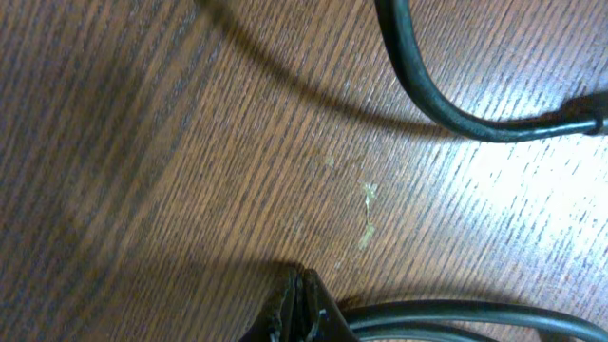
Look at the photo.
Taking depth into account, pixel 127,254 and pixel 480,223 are 4.5 in apart.
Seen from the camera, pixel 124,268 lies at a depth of 3.9 in.
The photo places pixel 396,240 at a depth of 3.9 in.
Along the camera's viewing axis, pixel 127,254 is 3.9 in out.
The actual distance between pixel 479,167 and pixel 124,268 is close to 4.6 in.
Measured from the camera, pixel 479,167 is 3.8 in away.
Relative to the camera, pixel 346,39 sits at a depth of 3.7 in.
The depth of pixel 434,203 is 3.8 in.
